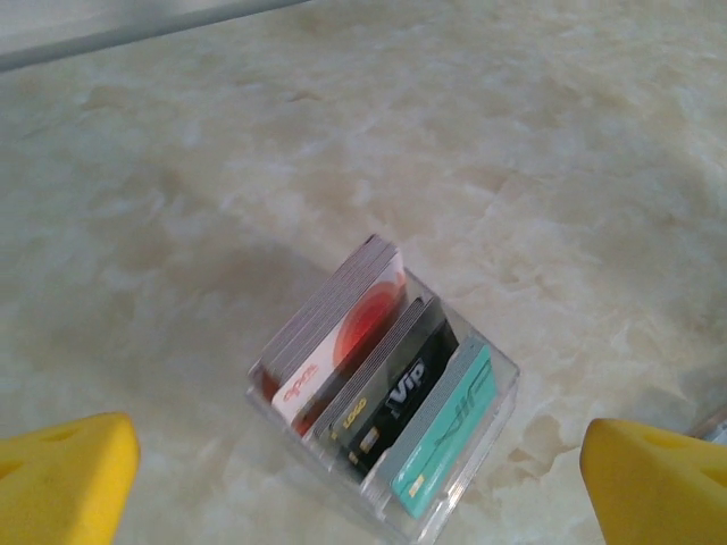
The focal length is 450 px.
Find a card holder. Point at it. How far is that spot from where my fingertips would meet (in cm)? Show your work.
Where the fingertips would meet: at (359, 439), depth ≈ 9.4 cm
Card holder: at (402, 462), depth ≈ 20.2 cm
Ahead = object depth - fingertip depth = 20.2 - 9.4 = 10.8 cm
Right of the fingertips ≈ 2.0 cm
Down from the fingertips ≈ 5.0 cm
Straight-line distance = √(ahead² + right² + down²) = √(10.8² + 2.0² + 5.0²) = 12.1 cm
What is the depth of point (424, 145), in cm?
35.9
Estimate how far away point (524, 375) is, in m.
0.283
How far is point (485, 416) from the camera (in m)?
0.260
